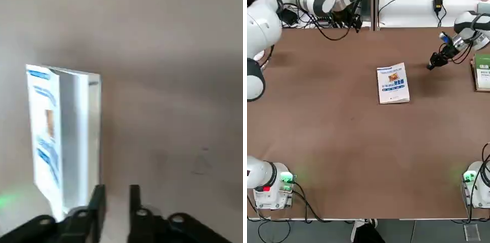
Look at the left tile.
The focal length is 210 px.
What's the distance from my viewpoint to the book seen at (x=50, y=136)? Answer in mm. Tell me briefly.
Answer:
The book seen at (x=50, y=136) is at a depth of 336 millimeters.
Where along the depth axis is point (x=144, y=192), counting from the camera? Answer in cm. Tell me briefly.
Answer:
Point (x=144, y=192) has a depth from the camera of 26.5 centimeters.
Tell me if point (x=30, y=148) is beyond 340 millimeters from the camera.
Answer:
Yes.
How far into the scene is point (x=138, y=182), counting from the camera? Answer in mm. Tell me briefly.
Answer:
Point (x=138, y=182) lies at roughly 269 millimeters from the camera.
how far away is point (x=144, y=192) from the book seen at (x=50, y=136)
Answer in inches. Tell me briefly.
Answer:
The distance of the book seen at (x=50, y=136) from point (x=144, y=192) is about 6.7 inches.
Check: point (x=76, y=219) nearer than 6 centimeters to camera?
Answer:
No.
